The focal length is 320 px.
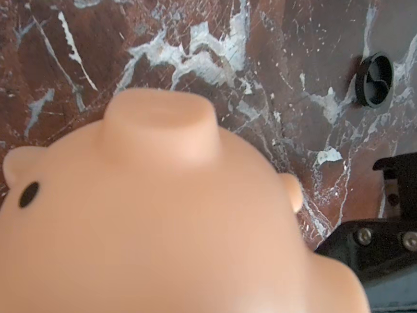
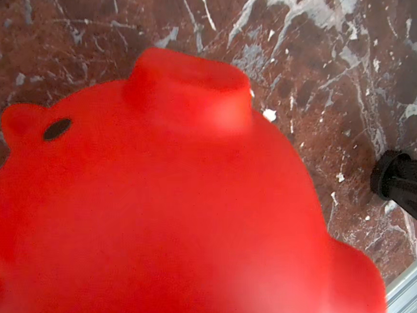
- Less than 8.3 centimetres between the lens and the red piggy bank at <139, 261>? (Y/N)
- Y
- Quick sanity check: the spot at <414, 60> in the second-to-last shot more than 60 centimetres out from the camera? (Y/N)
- N
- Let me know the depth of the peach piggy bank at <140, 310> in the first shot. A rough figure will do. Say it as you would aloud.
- Six centimetres
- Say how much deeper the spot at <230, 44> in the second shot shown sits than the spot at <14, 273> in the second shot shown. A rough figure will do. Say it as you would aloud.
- Ten centimetres
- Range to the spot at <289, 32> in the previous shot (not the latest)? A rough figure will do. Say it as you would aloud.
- Twenty-two centimetres
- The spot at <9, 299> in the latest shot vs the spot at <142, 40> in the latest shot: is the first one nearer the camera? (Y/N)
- Y
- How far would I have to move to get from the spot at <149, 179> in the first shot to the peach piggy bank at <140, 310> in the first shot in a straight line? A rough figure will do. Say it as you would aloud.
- Three centimetres
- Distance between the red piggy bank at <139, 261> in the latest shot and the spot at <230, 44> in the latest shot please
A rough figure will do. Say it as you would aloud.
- Thirteen centimetres
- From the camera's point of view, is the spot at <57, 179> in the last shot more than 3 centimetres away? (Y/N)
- Y
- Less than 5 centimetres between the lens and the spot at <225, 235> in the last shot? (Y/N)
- N
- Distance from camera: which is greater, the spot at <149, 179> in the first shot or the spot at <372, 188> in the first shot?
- The spot at <372, 188> in the first shot
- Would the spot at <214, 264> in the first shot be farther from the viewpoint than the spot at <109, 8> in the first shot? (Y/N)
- N
